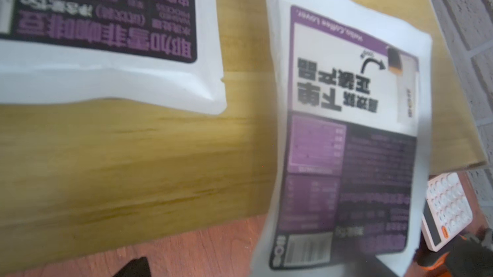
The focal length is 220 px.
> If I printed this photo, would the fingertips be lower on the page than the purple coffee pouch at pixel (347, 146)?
yes
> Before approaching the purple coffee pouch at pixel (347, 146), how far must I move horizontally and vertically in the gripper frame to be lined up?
right 4.1 centimeters, up 4.0 centimeters
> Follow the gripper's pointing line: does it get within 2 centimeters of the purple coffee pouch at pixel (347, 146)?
no
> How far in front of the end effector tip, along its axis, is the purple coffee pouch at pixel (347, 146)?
about 2.3 centimeters
